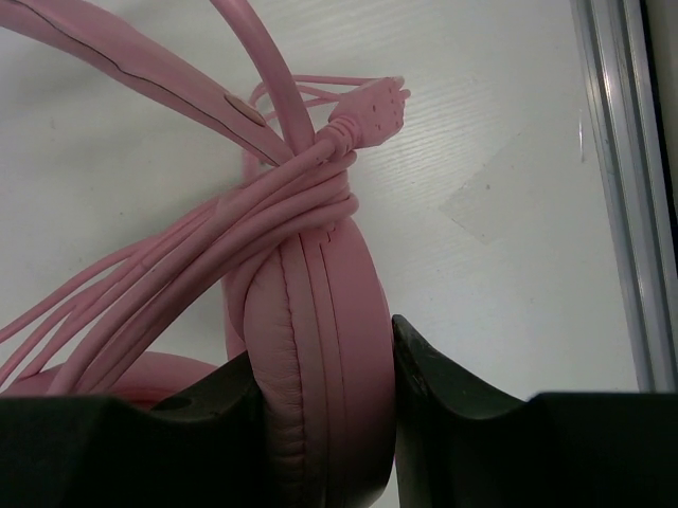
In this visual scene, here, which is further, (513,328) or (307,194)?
(513,328)

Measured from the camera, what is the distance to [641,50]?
268mm

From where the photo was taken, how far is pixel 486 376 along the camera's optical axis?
0.314 meters

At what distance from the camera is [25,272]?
0.952ft

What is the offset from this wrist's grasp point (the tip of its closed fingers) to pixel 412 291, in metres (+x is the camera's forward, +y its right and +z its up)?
(0.147, 0.050, -0.001)

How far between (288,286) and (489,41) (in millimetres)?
234

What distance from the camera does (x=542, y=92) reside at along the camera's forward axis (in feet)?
0.859

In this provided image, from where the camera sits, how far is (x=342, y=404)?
0.302 feet

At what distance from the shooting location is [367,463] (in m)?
0.096

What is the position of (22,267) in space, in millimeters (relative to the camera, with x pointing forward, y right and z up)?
(289, -226, -7)

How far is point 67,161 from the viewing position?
271 millimetres

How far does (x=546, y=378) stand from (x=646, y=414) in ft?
1.053

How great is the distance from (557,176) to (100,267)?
316 mm

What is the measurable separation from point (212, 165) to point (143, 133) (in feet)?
0.156

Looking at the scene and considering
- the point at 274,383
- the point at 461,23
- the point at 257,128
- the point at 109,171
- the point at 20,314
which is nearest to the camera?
the point at 274,383

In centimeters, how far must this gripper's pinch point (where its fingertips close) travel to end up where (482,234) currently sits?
17.2

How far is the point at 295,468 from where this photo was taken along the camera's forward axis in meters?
0.088

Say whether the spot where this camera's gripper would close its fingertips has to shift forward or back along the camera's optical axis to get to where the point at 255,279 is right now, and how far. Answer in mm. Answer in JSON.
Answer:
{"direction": "back", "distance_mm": 50}

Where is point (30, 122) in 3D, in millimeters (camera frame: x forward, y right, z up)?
(264, -201, 87)

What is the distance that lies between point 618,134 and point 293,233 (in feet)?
0.889

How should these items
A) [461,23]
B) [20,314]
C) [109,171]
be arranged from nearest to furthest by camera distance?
[461,23], [109,171], [20,314]

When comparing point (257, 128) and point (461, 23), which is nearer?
point (257, 128)

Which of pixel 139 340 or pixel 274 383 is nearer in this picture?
pixel 274 383

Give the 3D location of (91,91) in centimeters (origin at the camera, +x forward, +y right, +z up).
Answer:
(26.0, -15.9, 10.4)

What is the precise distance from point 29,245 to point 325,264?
28.2 cm

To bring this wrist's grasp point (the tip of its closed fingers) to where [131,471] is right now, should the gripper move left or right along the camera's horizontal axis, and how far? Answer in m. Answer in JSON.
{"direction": "left", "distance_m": 0.019}

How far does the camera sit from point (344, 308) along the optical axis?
100 mm
